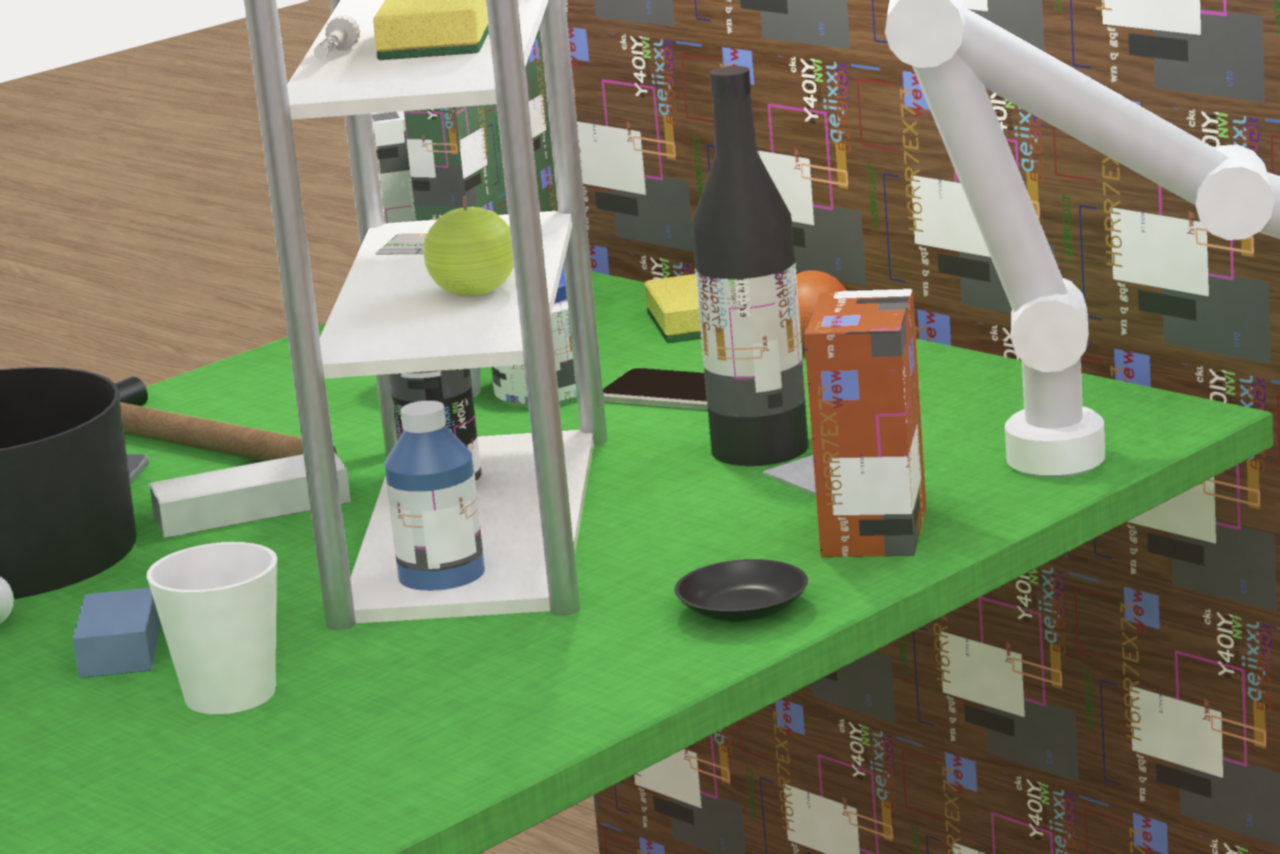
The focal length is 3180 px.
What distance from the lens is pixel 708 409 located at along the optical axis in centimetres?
245.1

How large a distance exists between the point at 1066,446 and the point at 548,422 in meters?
0.426

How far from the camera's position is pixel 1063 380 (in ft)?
7.681

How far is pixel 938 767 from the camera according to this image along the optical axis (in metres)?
2.886

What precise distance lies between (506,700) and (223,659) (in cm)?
18.6

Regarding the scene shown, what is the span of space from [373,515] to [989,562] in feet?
1.541

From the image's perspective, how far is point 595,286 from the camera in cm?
292.1

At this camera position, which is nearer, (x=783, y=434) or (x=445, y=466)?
(x=445, y=466)

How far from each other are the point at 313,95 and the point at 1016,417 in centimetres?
60.9

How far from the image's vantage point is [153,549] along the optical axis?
2379 millimetres

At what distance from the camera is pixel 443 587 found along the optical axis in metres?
2.225

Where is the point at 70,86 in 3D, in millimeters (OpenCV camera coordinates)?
(-1316, -787, 7343)

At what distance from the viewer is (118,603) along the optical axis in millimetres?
2201

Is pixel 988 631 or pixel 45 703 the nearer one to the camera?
pixel 45 703

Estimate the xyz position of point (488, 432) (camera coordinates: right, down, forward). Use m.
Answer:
(-0.122, 0.004, 2.563)

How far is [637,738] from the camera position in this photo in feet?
6.574

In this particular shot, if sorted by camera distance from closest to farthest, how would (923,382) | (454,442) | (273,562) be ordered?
(273,562) < (454,442) < (923,382)
